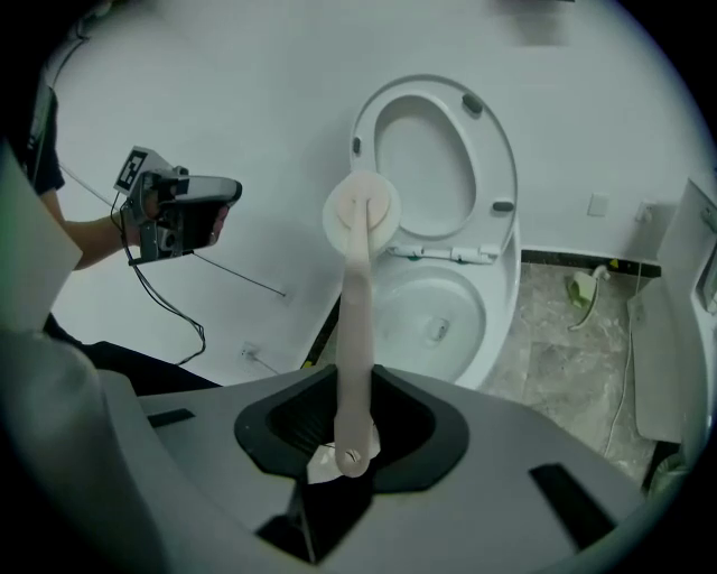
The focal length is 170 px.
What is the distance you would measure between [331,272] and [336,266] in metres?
0.061

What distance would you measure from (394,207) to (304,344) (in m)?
0.975

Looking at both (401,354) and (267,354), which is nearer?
(401,354)

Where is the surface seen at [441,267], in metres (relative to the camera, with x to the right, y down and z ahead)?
(0.224, -0.049, 0.426)

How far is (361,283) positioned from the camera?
121mm

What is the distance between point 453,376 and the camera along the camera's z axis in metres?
0.338

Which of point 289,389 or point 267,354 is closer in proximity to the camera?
point 289,389

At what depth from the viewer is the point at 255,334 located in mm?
748

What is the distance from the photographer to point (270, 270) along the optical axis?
0.773m

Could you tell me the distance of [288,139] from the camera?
66.4 centimetres

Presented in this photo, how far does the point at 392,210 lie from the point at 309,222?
832 millimetres

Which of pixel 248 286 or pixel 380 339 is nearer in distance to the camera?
pixel 380 339

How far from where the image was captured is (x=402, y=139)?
0.292m

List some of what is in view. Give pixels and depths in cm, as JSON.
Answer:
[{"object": "raised white seat", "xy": [499, 169], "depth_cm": 20.4}, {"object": "toilet brush", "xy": [354, 325], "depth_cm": 11.0}, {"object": "open white ceramic toilet bowl", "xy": [505, 318], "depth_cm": 27.1}]

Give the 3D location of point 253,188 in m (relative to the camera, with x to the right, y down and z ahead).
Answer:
(-0.480, -0.445, 0.646)

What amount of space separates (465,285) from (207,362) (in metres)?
1.036

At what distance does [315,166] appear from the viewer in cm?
77.5

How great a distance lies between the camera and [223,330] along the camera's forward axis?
0.634 m
